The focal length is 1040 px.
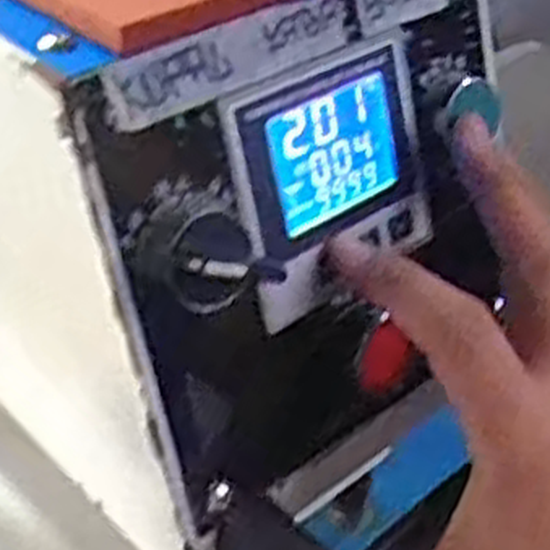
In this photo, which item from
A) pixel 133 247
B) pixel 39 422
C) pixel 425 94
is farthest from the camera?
pixel 39 422

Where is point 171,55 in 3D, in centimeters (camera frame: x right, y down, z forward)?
(-2.6, -5.6, 26.3)

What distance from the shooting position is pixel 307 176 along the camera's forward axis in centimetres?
30.1

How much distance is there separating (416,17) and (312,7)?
4.6 cm

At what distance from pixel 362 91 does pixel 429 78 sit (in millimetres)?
31

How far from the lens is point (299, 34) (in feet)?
0.949

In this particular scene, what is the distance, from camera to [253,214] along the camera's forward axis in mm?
286

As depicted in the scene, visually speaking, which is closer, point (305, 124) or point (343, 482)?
point (305, 124)

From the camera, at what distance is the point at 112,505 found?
0.348m

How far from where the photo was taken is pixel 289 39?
28.7 centimetres

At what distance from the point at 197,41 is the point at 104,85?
0.029 m

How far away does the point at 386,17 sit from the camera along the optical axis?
31.1 cm

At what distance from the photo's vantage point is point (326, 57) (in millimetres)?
298

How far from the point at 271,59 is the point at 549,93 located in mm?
921

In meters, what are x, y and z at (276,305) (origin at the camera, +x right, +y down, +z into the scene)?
(0.001, 0.009, 0.302)

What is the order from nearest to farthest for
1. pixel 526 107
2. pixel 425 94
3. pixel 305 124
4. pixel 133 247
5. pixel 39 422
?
1. pixel 133 247
2. pixel 305 124
3. pixel 425 94
4. pixel 39 422
5. pixel 526 107

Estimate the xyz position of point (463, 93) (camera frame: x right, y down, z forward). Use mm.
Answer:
(60, -58, 324)

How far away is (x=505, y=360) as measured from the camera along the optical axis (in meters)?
0.298

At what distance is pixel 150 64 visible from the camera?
10.24 inches

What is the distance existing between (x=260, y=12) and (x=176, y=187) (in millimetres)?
53

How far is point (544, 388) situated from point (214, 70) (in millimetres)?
132

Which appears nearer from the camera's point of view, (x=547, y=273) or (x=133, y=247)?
(x=133, y=247)

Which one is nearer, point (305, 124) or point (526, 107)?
point (305, 124)
